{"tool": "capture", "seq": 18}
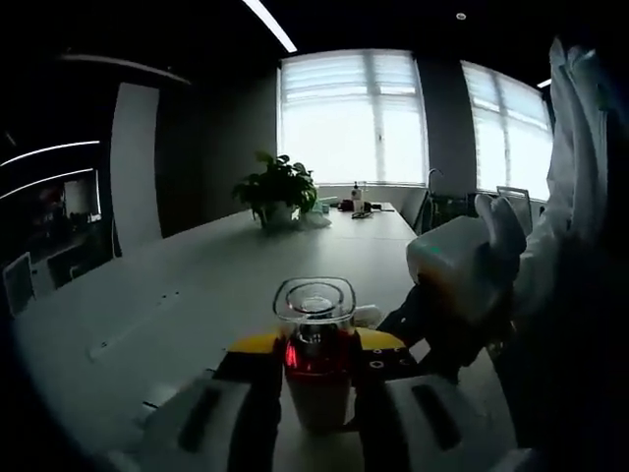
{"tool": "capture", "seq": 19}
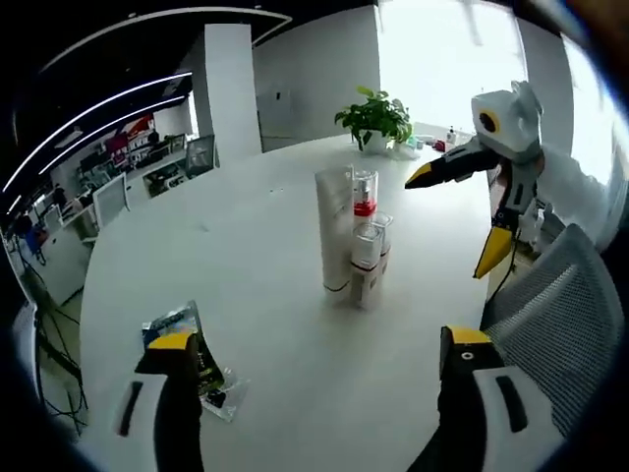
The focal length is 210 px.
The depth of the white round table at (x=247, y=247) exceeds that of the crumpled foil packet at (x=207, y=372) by 21.0cm.
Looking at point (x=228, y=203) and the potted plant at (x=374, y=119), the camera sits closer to point (x=228, y=203).
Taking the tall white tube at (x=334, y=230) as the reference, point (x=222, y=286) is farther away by 10.8cm.
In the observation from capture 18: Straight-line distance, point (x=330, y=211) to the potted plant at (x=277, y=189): 52.5cm.
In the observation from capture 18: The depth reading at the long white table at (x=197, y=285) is 42.3cm.
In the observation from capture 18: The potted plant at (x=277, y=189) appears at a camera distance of 86.5cm.
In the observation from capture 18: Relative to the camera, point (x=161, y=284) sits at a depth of 41.3cm.
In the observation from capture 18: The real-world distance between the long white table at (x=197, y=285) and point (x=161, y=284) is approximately 11.7cm.
